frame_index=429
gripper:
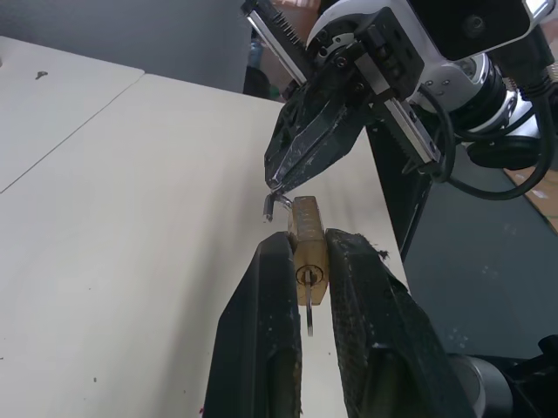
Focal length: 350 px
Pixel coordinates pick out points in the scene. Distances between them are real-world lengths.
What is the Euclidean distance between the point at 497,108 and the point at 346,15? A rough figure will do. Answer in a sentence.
distance from the point at 497,108 to the point at 346,15 is roughly 18 centimetres
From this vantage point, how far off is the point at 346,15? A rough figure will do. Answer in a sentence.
The camera is separated from the point at 346,15 by 15 centimetres.
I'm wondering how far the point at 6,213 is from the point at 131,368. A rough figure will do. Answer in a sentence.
The distance separating the point at 131,368 and the point at 6,213 is roughly 18 centimetres.
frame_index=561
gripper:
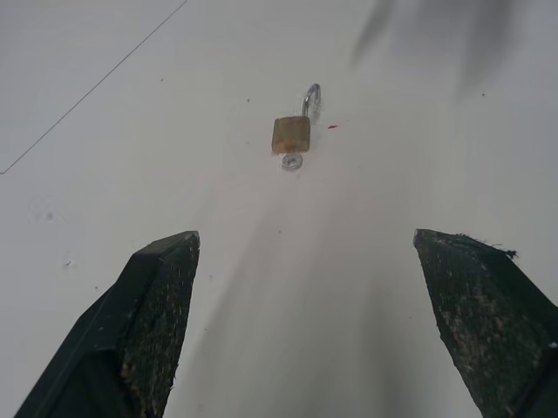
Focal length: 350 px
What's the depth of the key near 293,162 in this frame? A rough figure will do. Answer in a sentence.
The z-distance from the camera to the key near 293,162 is 21 centimetres.
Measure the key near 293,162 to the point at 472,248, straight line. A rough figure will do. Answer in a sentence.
Taking depth into account, the key near 293,162 and the point at 472,248 are 14 centimetres apart.
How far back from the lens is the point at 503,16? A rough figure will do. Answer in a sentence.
The z-distance from the camera to the point at 503,16 is 25 centimetres.
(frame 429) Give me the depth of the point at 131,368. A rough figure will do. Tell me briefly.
The depth of the point at 131,368 is 21 centimetres.
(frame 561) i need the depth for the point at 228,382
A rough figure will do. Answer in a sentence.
The camera sees the point at 228,382 at a depth of 15 centimetres.
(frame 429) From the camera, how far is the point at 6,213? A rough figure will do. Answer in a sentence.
The estimated depth of the point at 6,213 from the camera is 29 centimetres.
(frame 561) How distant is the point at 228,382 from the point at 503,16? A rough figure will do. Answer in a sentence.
A string stretched from the point at 503,16 to the point at 228,382 would measure 31 centimetres.
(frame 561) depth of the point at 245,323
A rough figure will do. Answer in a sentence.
The z-distance from the camera to the point at 245,323 is 16 centimetres.
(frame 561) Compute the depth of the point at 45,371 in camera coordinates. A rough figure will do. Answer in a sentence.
The point at 45,371 appears at a camera distance of 6 centimetres.
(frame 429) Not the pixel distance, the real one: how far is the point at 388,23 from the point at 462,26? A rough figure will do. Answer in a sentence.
The estimated distance from the point at 462,26 to the point at 388,23 is 3 centimetres.
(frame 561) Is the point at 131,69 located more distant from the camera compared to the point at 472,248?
Yes.
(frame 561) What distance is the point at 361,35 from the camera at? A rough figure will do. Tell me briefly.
The point at 361,35 sits 27 centimetres from the camera.
